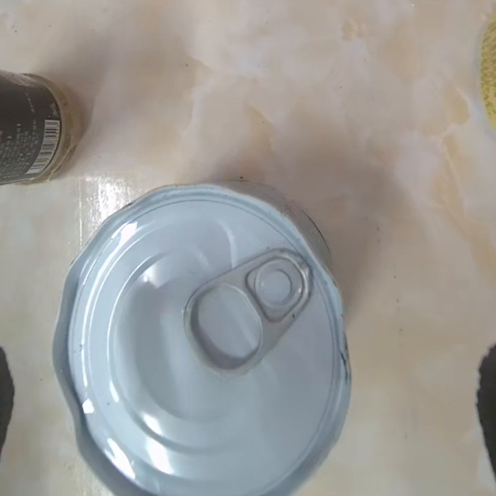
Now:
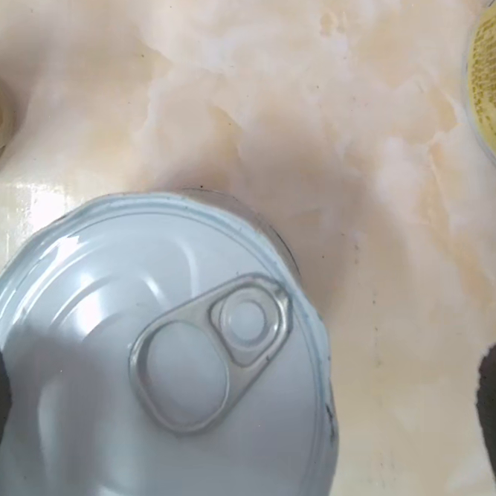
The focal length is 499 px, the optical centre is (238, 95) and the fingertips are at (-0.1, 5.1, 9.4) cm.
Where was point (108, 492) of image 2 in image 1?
[167, 415]
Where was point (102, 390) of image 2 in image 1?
[162, 338]
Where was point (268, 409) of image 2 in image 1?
[294, 355]
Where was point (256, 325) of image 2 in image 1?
[283, 289]
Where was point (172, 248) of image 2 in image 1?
[216, 228]
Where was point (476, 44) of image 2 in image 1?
[484, 44]
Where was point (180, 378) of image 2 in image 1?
[223, 329]
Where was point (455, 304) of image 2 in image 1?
[469, 279]
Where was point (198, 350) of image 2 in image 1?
[237, 308]
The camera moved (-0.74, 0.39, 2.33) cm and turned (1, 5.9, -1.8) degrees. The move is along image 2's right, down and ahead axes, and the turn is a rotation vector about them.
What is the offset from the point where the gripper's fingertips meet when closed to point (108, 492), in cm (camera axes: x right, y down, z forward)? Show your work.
In image 1: (167, 415)
Lens distortion: small
Corrected for the turn = (167, 415) rotated by (-1, -5.9, 1.8) degrees = (102, 431)
Shift in y = 431 - 492 = -61 px
Pixels from centre = 431 - 95 = 336 px
Depth = (focal length * move down - pixels from centre * move ahead) / shift = (499 * 0.39 - 336 * 2.33) / (-61) = (194.61 - 782.88) / (-61) = -588.27 / (-61) = 9.6 cm
Right of the camera ≈ -2.5 cm
Down from the camera ≈ 7.2 cm
From the fingertips = (right, down, depth) - fingertips = (-2.5, 7.2, 9.6) - (-0.1, 5.1, 9.4) = (-2.4, 2.1, 0.2) cm
Is that point where the fingertips would close? no
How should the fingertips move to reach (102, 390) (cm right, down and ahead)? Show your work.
In image 1: (162, 338)
Lens distortion: small
Corrected for the turn = (162, 338) rotated by (-1, -5.9, 1.8) degrees = (99, 351)
Shift in y = 351 - 390 = -39 px
Pixels from centre = 351 - 95 = 256 px
Depth = (focal length * move down - pixels from centre * move ahead) / shift = (499 * 0.39 - 256 * 2.33) / (-39) = (194.61 - 596.48) / (-39) = -401.87 / (-39) = 10.3 cm
Right of the camera ≈ -2.8 cm
Down from the camera ≈ 5.7 cm
From the fingertips = (right, down, depth) - fingertips = (-2.8, 5.7, 10.3) - (-0.1, 5.1, 9.4) = (-2.7, 0.6, 0.9) cm
Is that point where the fingertips would close? maybe
